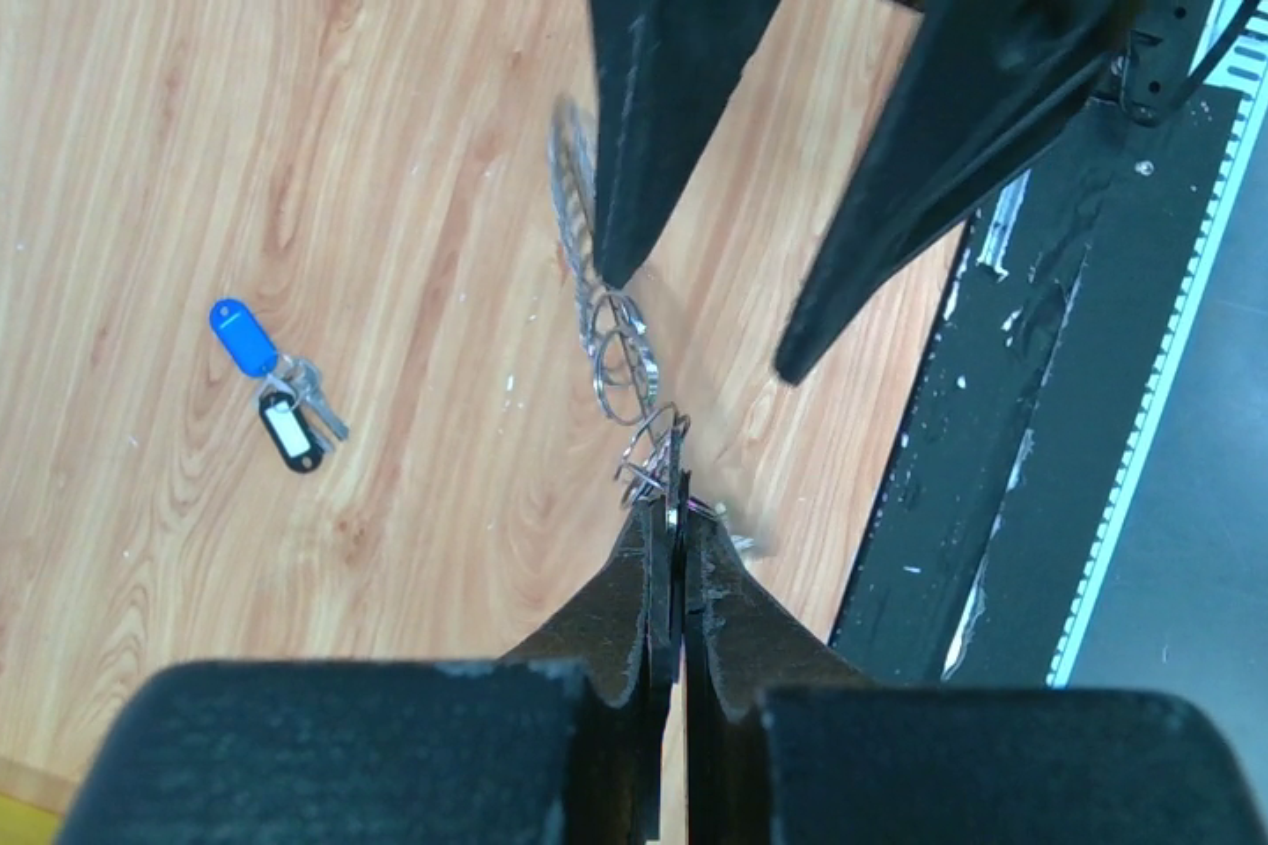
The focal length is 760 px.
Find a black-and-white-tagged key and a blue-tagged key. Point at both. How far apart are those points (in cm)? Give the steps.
Black-and-white-tagged key: at (300, 440), depth: about 42.1 cm
Blue-tagged key: at (233, 321), depth: about 41.9 cm
Offset in the image plane: about 7.6 cm
Depth offset = 42.1 - 41.9 = 0.2 cm
Total distance = sqrt(offset in the image plane^2 + depth offset^2) = sqrt(7.6^2 + 0.2^2) = 7.6 cm
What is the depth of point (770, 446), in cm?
42.2
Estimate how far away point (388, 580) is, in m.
0.429
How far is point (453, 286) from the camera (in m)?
0.421
